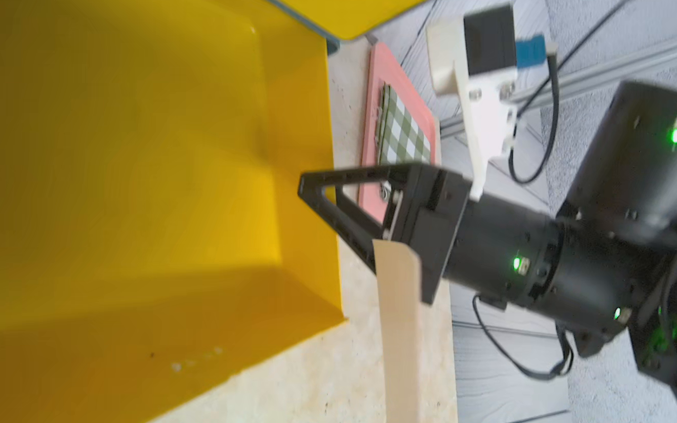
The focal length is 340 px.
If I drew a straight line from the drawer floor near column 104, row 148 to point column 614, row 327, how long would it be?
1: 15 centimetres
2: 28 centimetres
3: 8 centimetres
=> 2
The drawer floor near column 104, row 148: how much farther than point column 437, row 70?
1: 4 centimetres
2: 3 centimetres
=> 2
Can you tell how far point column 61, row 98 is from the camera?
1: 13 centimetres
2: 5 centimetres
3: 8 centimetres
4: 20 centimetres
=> 4
